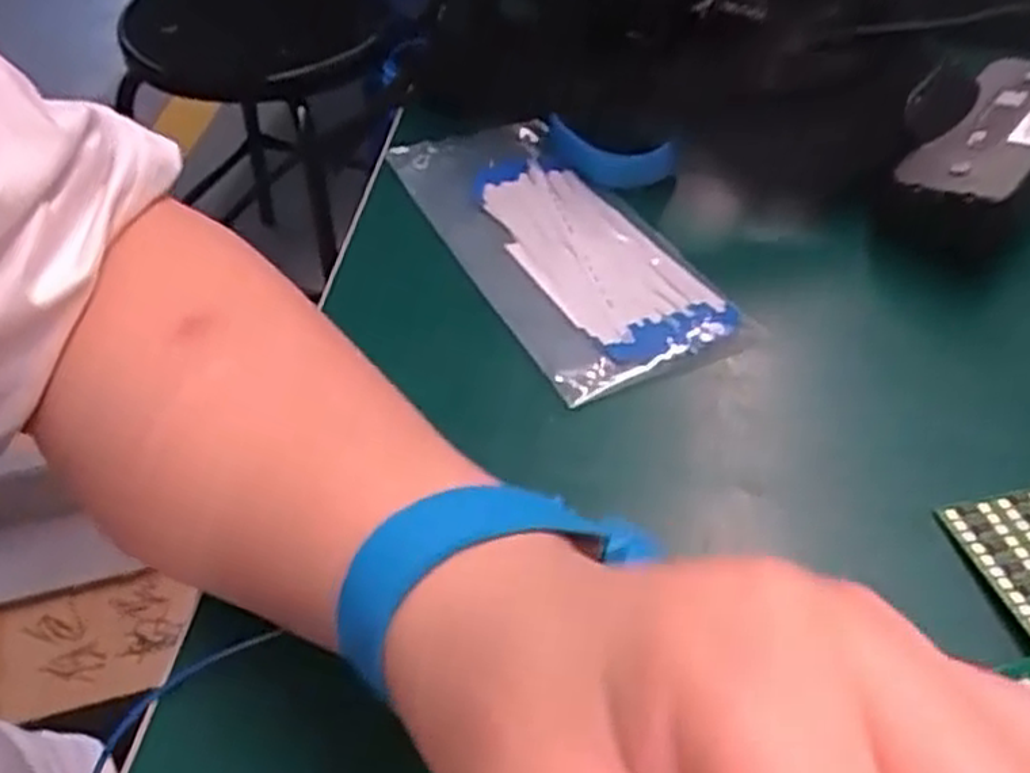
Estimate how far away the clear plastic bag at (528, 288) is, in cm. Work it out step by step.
Endpoints: (387, 150), (749, 341)
Physical size: about 16.2 cm
Size in pixels = sqrt((749 - 387)^2 + (341 - 150)^2) = 409 px
Focal length: about 960 px
Distance from the camera = focal length * physical size / size in pixels = 960 * 16.2 / 409 = 38.0 cm
